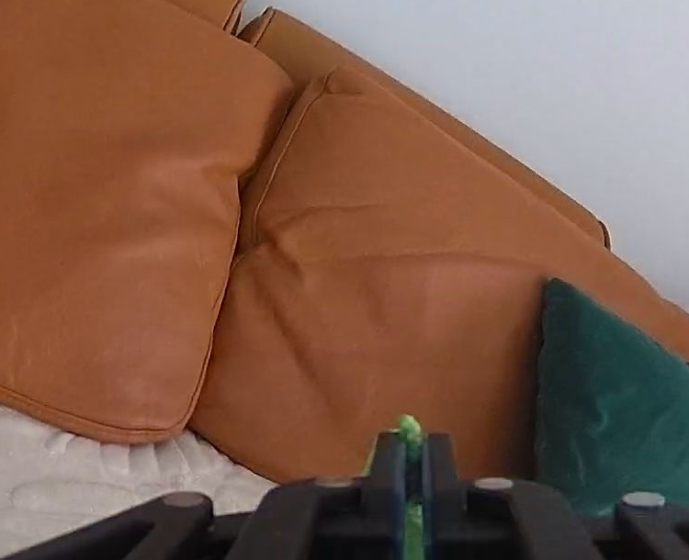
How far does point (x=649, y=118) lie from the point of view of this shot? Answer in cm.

103.9 centimetres

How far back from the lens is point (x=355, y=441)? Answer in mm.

636 millimetres

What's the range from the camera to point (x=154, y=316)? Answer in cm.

55.4 centimetres

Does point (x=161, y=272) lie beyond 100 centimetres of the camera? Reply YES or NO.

NO

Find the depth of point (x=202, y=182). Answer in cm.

61.8 centimetres

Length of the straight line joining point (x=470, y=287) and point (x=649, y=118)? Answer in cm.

56.9 centimetres

